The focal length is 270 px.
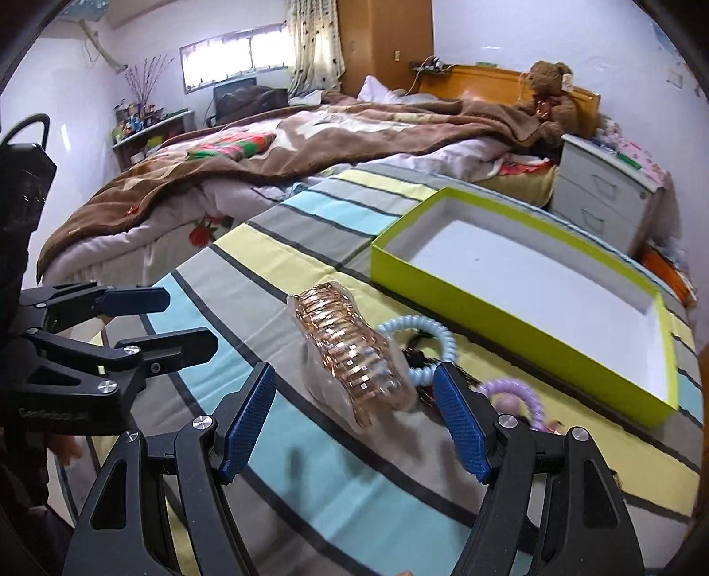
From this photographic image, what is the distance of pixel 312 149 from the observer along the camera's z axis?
0.62 meters

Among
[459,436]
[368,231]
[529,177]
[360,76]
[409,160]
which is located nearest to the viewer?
[459,436]

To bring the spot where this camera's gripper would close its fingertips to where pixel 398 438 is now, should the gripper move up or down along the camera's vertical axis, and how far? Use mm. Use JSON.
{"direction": "down", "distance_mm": 38}

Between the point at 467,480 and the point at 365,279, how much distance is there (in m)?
0.16

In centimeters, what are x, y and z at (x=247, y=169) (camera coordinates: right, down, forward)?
(-22.2, -27.2, 50.5)

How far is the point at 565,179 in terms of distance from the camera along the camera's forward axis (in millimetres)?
689

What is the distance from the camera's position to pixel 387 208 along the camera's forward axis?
0.30 meters

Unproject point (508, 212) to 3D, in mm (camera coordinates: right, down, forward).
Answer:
(160, -87, 239)

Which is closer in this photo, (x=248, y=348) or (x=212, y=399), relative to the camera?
(x=212, y=399)

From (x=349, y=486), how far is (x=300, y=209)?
0.28 metres

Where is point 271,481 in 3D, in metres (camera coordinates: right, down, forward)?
(-0.041, 0.095, 0.113)

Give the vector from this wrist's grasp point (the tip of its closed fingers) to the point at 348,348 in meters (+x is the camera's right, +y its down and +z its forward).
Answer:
(-0.003, -0.014, -0.009)

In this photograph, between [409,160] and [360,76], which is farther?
[360,76]

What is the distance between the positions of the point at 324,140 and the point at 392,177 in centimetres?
42.3

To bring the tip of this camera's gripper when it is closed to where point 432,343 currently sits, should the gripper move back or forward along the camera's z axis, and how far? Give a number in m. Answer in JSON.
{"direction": "forward", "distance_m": 0.041}

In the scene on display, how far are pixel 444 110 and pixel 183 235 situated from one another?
121.4 centimetres

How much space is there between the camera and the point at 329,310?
0.453 ft

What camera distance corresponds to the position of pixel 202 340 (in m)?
0.12

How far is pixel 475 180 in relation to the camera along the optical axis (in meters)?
0.69

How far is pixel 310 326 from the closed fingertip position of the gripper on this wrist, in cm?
3.1

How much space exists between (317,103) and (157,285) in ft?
7.95

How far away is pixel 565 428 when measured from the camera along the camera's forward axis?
115 mm

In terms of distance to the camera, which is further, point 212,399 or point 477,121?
point 477,121

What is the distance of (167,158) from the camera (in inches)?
31.36

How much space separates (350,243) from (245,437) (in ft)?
0.67

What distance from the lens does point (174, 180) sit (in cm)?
47.7

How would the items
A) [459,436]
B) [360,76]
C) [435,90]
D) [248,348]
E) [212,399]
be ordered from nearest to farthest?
[459,436] < [212,399] < [248,348] < [435,90] < [360,76]
